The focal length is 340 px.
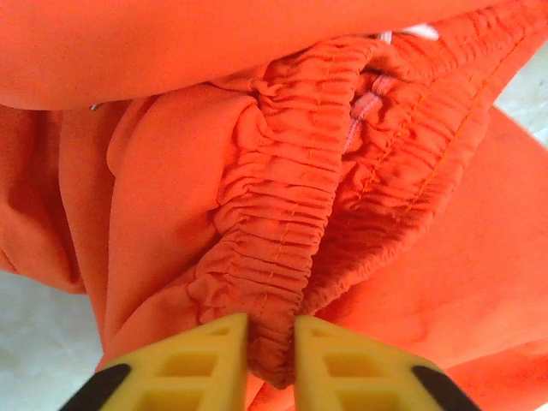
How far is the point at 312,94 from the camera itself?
98 mm

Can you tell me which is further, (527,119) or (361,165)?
(527,119)

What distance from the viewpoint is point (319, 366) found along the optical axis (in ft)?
0.212

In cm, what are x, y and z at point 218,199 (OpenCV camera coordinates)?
(-1.5, -0.3, 10.0)

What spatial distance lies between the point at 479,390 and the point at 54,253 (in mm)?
193

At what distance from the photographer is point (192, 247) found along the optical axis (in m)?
0.103

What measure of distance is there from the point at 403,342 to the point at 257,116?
90 millimetres

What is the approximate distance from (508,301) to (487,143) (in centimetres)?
6.2

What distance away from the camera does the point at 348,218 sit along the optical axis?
0.357ft

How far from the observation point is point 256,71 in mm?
102

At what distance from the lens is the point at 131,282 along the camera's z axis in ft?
0.342

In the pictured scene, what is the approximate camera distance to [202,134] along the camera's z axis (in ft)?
0.332

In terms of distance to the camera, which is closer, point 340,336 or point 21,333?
point 340,336

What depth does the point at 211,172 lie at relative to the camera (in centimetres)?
10.1

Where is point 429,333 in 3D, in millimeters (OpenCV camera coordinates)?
(55, 43, 115)

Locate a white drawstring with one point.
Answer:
(412, 32)

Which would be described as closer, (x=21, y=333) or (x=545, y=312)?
(x=545, y=312)

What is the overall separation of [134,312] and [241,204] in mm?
47

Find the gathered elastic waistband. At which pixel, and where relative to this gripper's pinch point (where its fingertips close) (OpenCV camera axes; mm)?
(282,249), offset (3, -23, -2)
